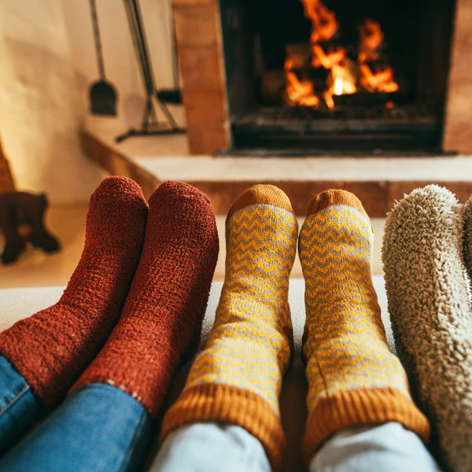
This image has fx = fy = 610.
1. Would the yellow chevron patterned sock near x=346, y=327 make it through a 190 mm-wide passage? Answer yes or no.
Yes.
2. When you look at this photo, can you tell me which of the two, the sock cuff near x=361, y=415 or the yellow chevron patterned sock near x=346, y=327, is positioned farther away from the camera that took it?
The yellow chevron patterned sock.
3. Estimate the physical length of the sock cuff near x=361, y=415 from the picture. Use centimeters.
10.2 cm.
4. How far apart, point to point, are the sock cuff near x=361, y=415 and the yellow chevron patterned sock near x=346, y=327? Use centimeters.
13.9 cm.
